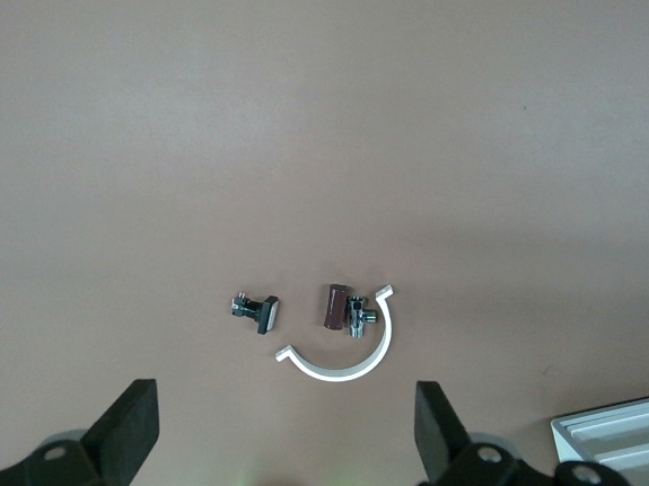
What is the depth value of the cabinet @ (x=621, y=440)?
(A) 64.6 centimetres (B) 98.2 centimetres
A
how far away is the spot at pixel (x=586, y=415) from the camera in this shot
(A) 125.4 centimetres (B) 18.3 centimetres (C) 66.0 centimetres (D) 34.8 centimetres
C
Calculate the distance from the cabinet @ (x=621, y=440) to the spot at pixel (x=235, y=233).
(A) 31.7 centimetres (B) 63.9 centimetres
B
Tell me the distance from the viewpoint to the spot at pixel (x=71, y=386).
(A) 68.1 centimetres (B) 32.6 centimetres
A
